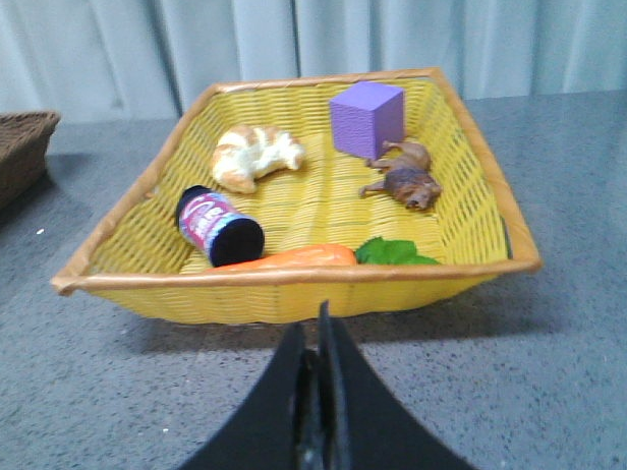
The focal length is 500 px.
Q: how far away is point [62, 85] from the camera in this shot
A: 0.772 m
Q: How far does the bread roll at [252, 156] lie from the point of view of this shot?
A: 0.513 m
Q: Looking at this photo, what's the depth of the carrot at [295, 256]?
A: 0.342 m
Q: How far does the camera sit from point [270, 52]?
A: 0.719 m
